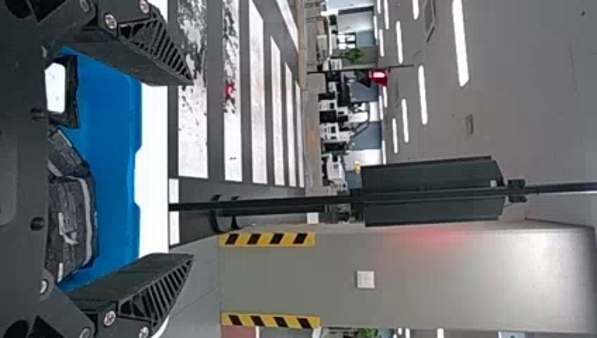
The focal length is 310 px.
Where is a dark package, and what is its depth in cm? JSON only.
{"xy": [73, 245], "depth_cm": 36.2}
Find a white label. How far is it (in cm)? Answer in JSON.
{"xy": [365, 276], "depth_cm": 227.4}
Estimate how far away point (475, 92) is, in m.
3.605
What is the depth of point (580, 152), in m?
2.071
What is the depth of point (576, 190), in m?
1.373
